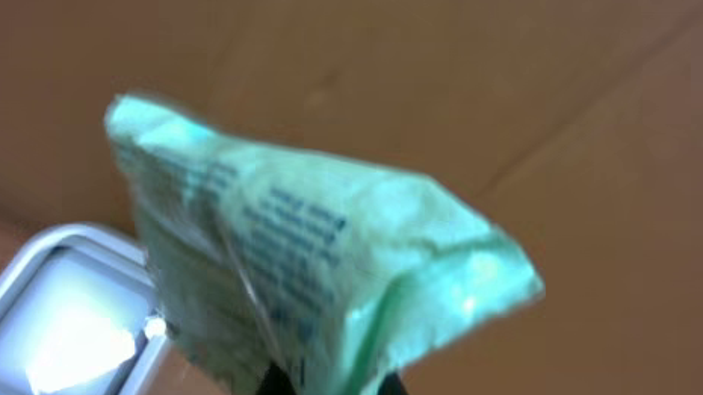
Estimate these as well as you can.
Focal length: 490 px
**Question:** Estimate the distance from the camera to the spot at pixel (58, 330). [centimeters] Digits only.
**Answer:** 25.0

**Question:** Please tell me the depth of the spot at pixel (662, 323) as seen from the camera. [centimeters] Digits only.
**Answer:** 29.7

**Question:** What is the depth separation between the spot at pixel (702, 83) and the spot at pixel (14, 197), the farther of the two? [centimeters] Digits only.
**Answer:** 15.4

